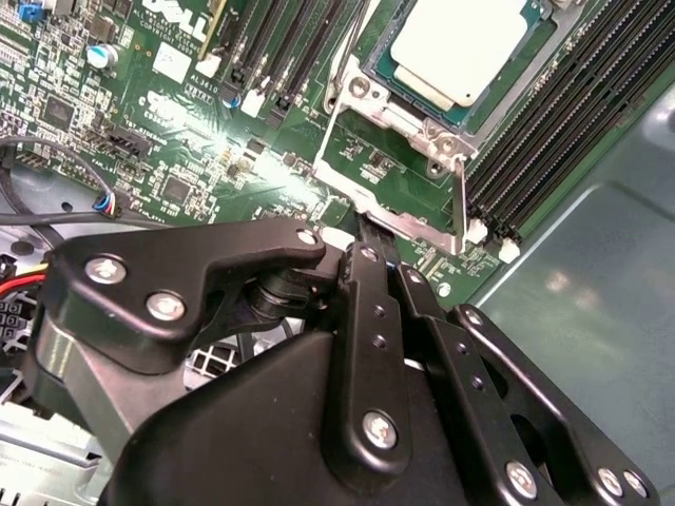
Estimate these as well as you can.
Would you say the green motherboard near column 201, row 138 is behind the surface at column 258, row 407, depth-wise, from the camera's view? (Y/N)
Y
